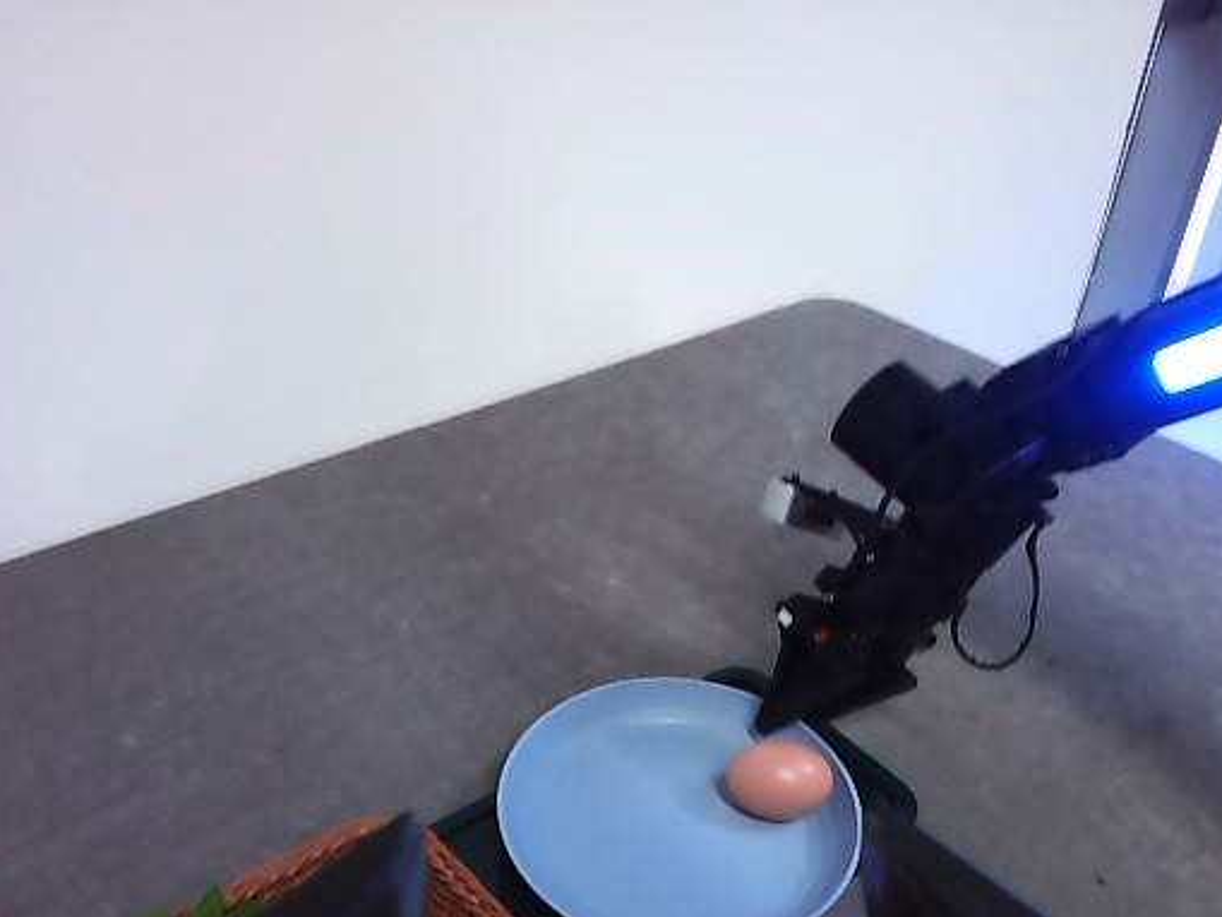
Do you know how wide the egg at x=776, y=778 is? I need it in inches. 2.4 in or so.
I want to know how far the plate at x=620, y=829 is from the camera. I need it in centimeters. 61.7 cm, roughly.
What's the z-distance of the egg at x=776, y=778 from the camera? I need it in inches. That's 24.4 in.
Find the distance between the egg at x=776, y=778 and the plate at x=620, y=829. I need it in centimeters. It comes to 9.3 cm.
